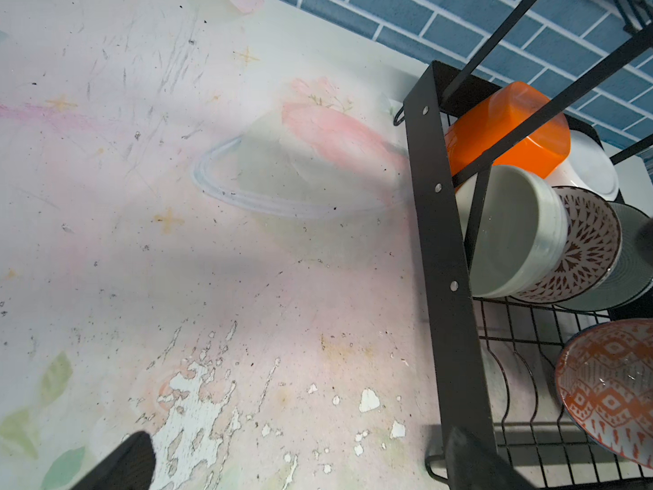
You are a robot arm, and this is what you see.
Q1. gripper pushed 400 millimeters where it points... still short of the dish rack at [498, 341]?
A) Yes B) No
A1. B) No

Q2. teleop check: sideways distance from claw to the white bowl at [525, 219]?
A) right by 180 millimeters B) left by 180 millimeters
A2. A) right by 180 millimeters

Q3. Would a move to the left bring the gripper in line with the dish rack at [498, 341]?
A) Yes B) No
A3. B) No

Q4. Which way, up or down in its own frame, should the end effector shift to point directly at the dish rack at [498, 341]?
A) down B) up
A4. A) down

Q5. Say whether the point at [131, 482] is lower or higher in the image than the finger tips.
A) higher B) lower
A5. B) lower

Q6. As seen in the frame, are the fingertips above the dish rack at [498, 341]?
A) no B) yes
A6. A) no

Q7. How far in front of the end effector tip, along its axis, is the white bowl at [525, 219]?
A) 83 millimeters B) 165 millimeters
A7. B) 165 millimeters

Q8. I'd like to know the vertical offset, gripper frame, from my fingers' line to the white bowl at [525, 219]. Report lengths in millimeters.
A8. Up by 8 millimeters.

